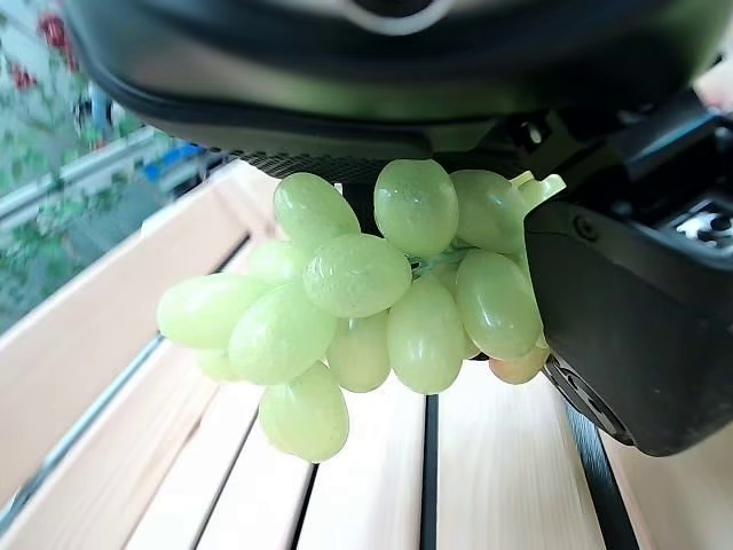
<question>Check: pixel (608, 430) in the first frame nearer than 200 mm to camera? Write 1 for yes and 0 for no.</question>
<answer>1</answer>
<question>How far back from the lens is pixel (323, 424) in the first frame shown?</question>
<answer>Looks like 89 mm.</answer>
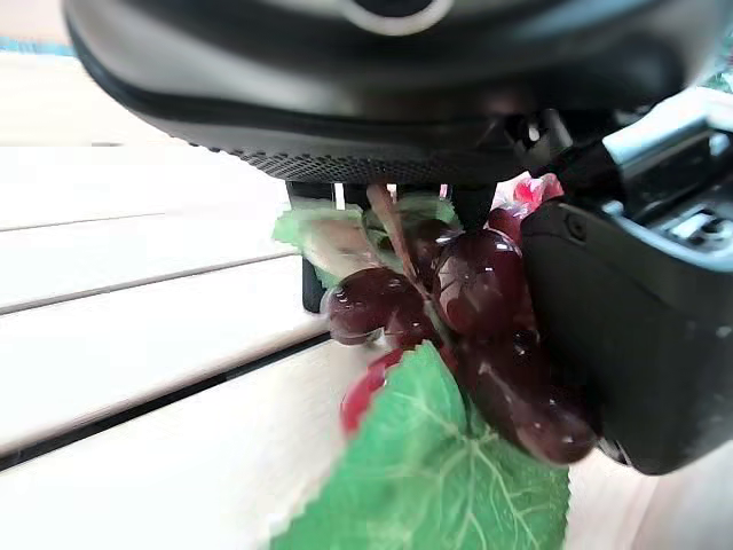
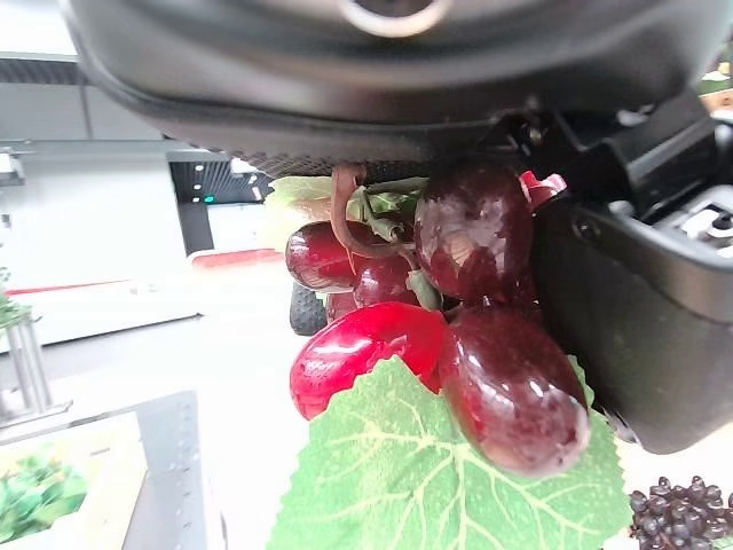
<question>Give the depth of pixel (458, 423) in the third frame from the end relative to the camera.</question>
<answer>Approximately 171 mm.</answer>
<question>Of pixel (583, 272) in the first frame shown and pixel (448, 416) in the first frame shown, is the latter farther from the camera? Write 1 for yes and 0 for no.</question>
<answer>1</answer>
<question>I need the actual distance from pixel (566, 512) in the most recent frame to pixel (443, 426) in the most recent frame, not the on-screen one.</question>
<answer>I'd say 32 mm.</answer>
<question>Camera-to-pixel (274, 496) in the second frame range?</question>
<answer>88 mm, roughly.</answer>
